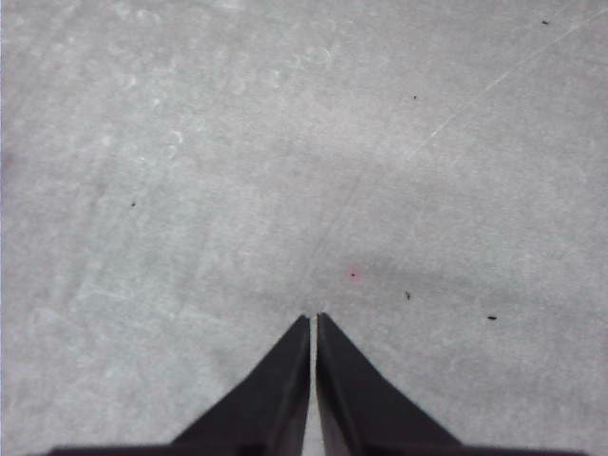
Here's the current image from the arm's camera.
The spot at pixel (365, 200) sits 11.7 in from the camera.
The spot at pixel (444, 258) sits 11.2 in from the camera.
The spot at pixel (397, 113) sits 12.6 in from the camera.
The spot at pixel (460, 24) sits 13.7 in from the camera.
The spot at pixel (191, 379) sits 10.3 in from the camera.
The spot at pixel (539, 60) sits 13.2 in from the camera.
